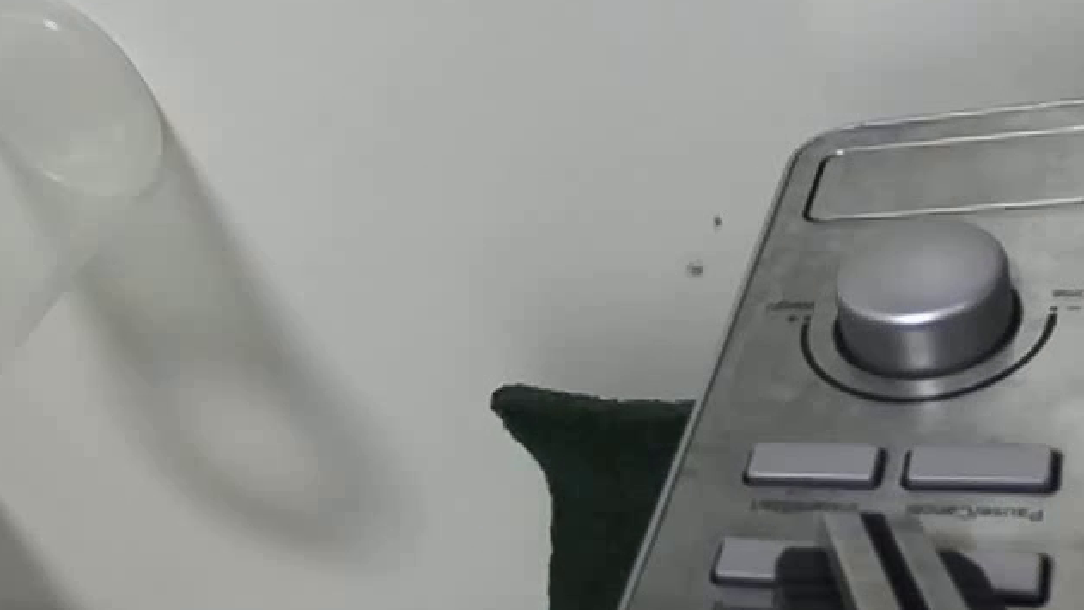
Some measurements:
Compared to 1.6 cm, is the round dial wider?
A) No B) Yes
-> B
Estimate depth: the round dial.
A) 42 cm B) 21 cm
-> B
